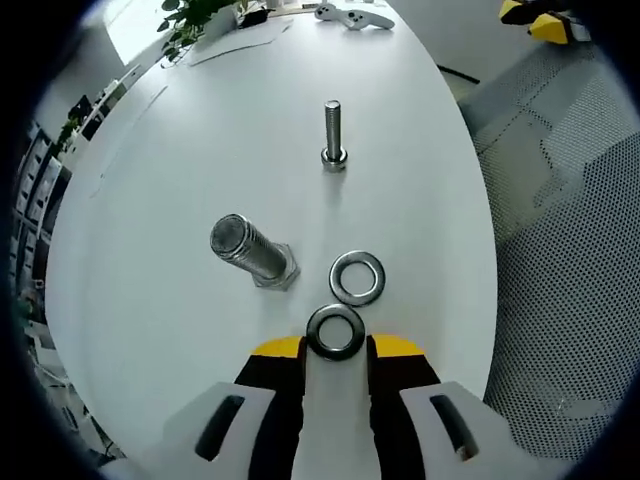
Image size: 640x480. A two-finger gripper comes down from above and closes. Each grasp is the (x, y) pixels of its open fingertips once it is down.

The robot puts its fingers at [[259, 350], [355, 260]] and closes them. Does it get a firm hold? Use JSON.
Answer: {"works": false, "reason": "misses"}

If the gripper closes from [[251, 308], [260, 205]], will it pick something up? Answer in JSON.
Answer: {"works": true}

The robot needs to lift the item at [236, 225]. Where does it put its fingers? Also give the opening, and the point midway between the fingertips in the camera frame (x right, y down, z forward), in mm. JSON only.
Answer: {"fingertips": [[232, 311], [283, 201]], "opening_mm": 64, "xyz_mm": [-39, 6, 104]}

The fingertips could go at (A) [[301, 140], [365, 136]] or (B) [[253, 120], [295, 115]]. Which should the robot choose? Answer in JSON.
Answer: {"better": "A", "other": "misses"}

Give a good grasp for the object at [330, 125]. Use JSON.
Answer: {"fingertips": [[299, 130], [370, 149]]}

